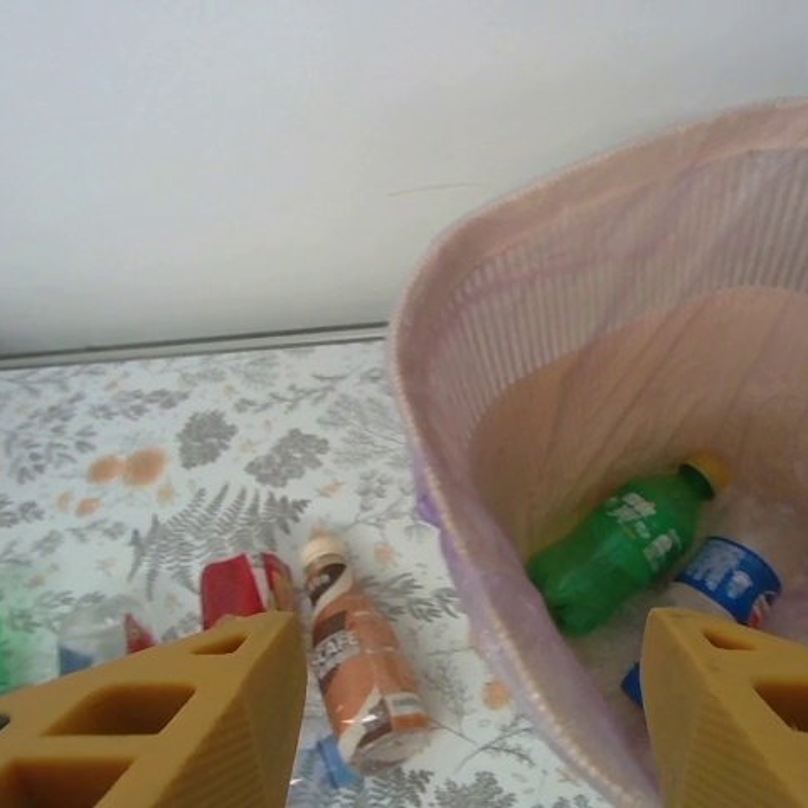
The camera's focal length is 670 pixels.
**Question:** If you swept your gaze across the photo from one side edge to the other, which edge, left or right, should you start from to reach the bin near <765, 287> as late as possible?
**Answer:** Left

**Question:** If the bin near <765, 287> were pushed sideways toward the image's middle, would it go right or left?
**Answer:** Left

